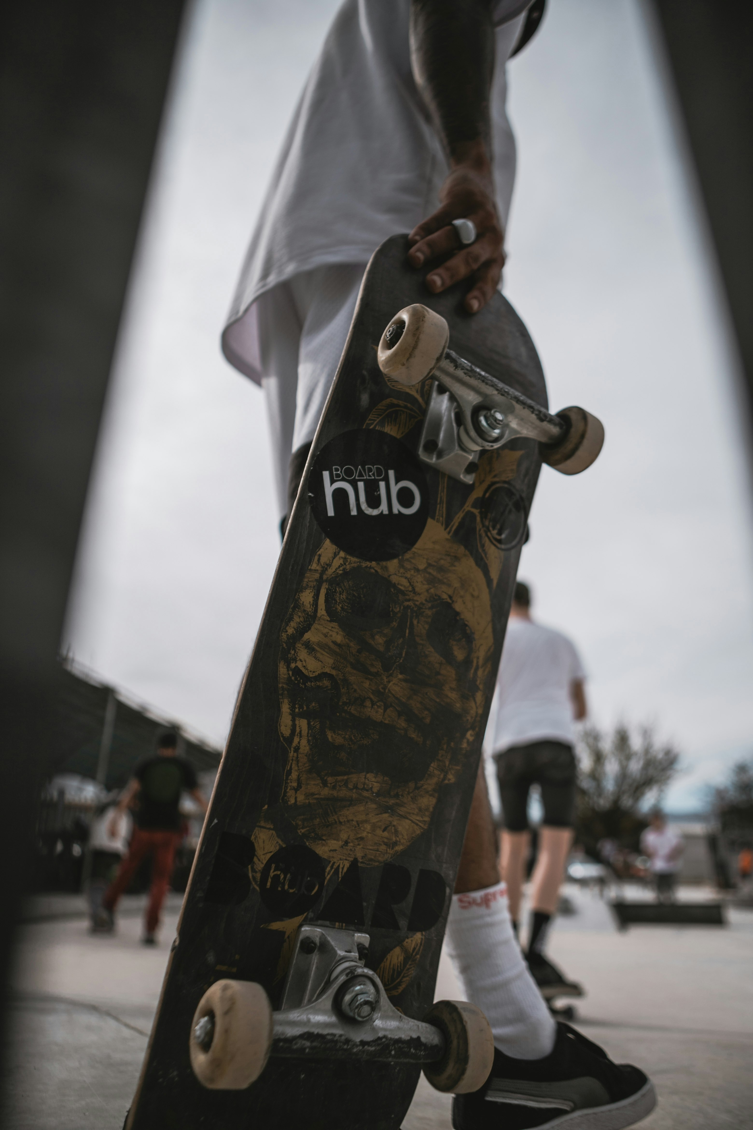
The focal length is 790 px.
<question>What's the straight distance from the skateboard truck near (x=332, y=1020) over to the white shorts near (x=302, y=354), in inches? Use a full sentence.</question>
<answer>The white shorts near (x=302, y=354) lies at a distance from the skateboard truck near (x=332, y=1020) of about 24 inches.</answer>
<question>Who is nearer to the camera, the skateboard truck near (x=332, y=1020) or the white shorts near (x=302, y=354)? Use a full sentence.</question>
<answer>In the comparison between the skateboard truck near (x=332, y=1020) and the white shorts near (x=302, y=354), the closer to the camera is the skateboard truck.</answer>
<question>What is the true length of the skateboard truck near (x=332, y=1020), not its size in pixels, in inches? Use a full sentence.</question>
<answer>The real-world length of the skateboard truck near (x=332, y=1020) comes to approximately 8 inches.</answer>
